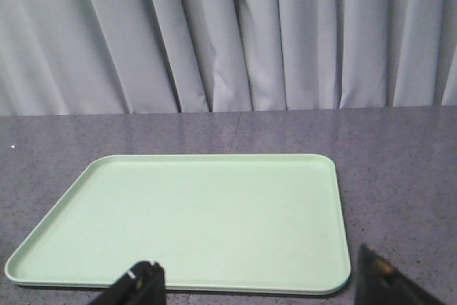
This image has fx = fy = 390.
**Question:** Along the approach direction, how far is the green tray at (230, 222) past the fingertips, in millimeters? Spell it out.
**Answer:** three hundred thirty-three millimetres

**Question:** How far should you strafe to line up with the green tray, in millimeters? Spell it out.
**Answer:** twenty-nine millimetres left

